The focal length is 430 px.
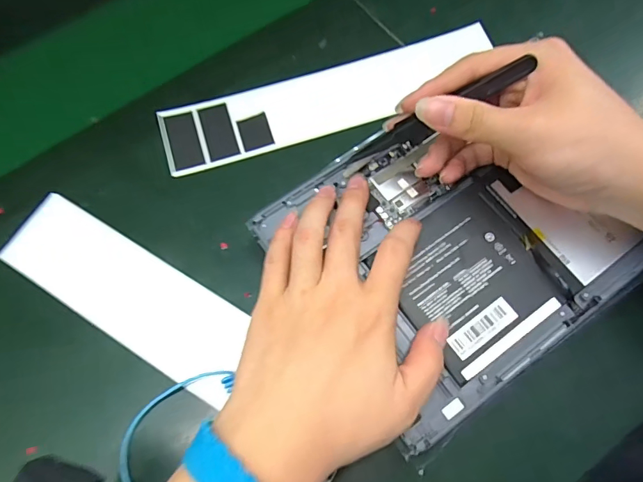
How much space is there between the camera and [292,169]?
0.32 m

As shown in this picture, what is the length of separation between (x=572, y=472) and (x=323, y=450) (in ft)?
0.51

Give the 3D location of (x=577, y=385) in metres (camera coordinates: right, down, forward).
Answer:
(0.155, 0.087, 0.262)

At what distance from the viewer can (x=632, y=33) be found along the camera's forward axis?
0.35m

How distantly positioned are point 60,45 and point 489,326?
57.2cm

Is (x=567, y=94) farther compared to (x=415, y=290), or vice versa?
(x=415, y=290)

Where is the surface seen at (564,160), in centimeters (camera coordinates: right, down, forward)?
(12.1, -4.0, 21.6)

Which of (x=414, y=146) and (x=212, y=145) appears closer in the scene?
(x=414, y=146)

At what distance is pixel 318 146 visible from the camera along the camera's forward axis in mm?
324

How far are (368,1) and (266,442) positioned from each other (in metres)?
0.35

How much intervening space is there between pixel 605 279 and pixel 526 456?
11.4cm

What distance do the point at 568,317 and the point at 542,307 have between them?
0.049ft

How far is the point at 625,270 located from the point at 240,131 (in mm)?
273

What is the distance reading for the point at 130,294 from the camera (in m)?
0.30

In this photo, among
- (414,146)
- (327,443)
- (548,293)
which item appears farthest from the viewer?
(414,146)

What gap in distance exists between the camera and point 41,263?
29.9cm

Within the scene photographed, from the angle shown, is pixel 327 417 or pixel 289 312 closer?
pixel 327 417

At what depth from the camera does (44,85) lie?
0.53 meters

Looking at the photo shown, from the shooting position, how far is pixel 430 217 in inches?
10.86

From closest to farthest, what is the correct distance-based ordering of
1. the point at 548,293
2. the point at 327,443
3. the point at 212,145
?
the point at 327,443, the point at 548,293, the point at 212,145

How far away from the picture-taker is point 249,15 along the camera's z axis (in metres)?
0.64

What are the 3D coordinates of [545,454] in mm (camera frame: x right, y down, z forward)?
(129, 124, 251)

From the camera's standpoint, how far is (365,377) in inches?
8.21
